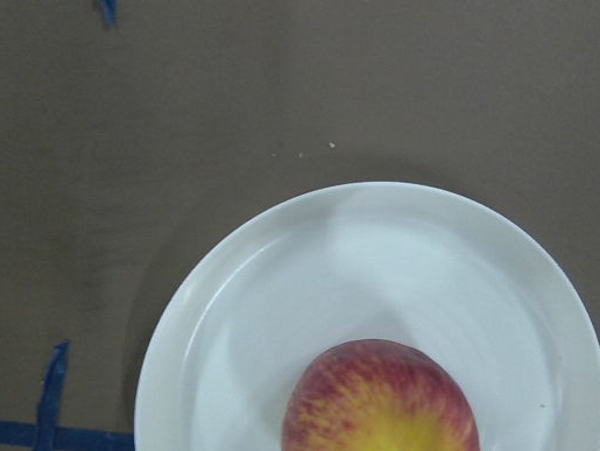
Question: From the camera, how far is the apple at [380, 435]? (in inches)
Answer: Around 6.5 inches.

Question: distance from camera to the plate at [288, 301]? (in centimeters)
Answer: Around 22.1 centimeters.

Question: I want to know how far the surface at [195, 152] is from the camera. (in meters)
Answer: Around 0.225 meters.

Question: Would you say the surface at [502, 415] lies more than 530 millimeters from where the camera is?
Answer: No.

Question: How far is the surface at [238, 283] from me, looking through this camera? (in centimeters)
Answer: Around 21.7 centimeters.

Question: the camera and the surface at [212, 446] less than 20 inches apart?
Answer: Yes.

